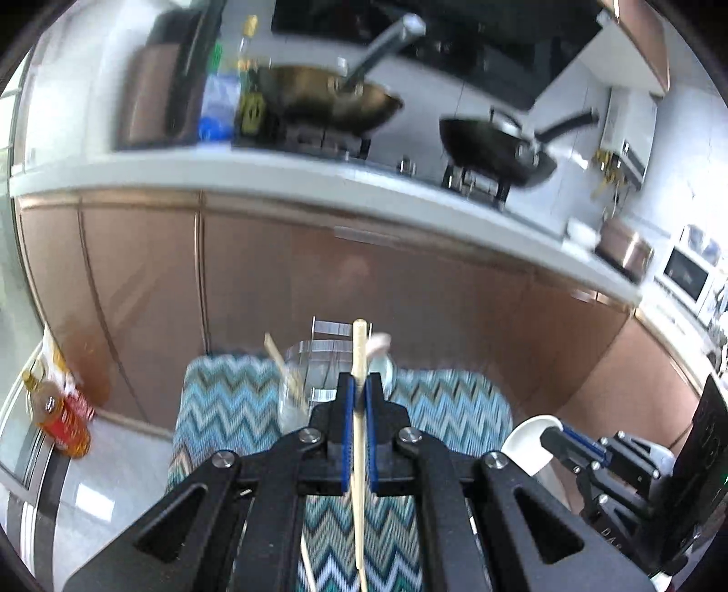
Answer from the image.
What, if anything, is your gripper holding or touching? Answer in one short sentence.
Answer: My gripper is holding a light wooden chopstick between its fingers.
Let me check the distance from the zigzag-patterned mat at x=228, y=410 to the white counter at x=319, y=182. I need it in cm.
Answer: Close to 35.5 cm.
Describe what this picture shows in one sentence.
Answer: A robot gripper is at work in a kitchen, above a zigzag-patterned mat with a utensil holder on it, with two pans on the stove and brown cabinets beneath a white counter.
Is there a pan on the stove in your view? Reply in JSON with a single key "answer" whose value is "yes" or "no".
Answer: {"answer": "yes"}
